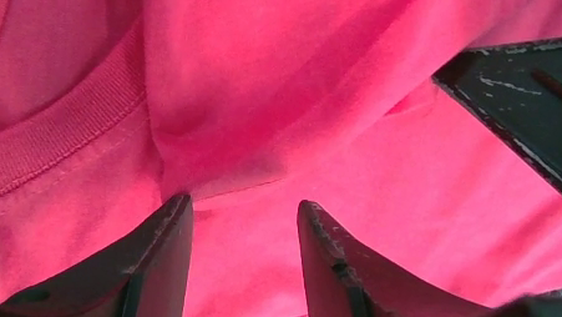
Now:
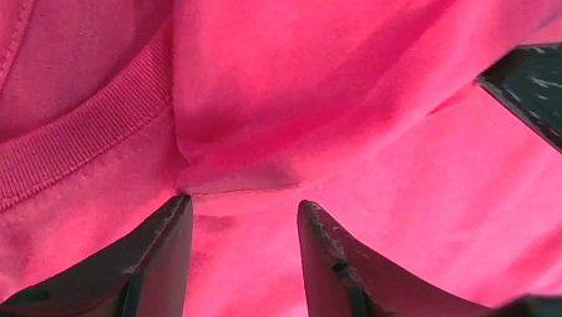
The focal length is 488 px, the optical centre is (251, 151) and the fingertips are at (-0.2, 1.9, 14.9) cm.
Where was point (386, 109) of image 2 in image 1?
[356, 100]
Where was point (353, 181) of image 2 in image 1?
[328, 172]
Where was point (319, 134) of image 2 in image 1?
[294, 126]
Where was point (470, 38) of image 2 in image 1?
[433, 30]
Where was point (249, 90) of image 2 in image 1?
[222, 84]
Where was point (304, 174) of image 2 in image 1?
[283, 166]
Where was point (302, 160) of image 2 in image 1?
[279, 152]
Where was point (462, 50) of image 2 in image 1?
[426, 43]
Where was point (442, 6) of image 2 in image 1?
[406, 1]
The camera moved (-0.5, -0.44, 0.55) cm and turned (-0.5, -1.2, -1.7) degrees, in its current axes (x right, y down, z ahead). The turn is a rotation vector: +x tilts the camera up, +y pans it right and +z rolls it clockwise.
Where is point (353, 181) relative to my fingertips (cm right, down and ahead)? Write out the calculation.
In image 1: (328, 172)
Lens distortion: small
With the camera's turn undone = (328, 172) rotated by (0.5, 1.2, 1.7) degrees = (338, 170)
Disparity in x = 338 − 353 = -15 px
Pixels from centre = 338 − 251 = 87 px
Depth = (focal length × move right − pixels from centre × move ahead) / disparity = (488 × (-0.5) − 87 × 0.55) / (-15) = (-244 − 47.85) / (-15) = -291.85 / (-15) = 19.5 cm
Right of the camera = (x − centre x) × depth / focal length = (353 − 251) × 19.5 / 488 = 4.1 cm
Down from the camera = (y − centre y) × depth / focal length = (181 − 151) × 19.5 / 488 = 1.2 cm
Offset = (right, down, depth) − fingertips = (4.1, 1.2, 19.5) − (-0.2, 1.9, 14.9) = (4.3, -0.7, 4.6) cm
If I closed now, would that point be between the fingertips? no
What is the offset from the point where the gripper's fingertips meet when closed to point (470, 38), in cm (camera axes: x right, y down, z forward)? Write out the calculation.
In image 1: (433, 30)
Lens distortion: small
With the camera's turn undone = (433, 30) rotated by (0.5, 1.2, 1.7) degrees = (449, 30)
Disparity in x = 449 − 470 = -21 px
Pixels from centre = 449 − 251 = 198 px
Depth = (focal length × move right − pixels from centre × move ahead) / disparity = (488 × (-0.5) − 198 × 0.55) / (-21) = (-244 − 108.9) / (-21) = -352.9 / (-21) = 16.8 cm
Right of the camera = (x − centre x) × depth / focal length = (470 − 251) × 16.8 / 488 = 7.5 cm
Down from the camera = (y − centre y) × depth / focal length = (38 − 151) × 16.8 / 488 = -3.9 cm
Offset = (right, down, depth) − fingertips = (7.5, -3.9, 16.8) − (-0.2, 1.9, 14.9) = (7.7, -5.8, 1.9) cm
If I closed now, would that point be between the fingertips? no
